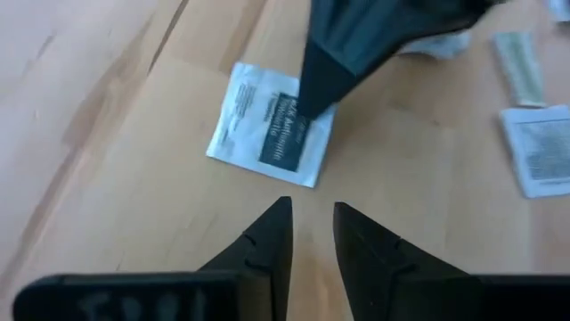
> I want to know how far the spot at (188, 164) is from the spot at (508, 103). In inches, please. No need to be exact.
8
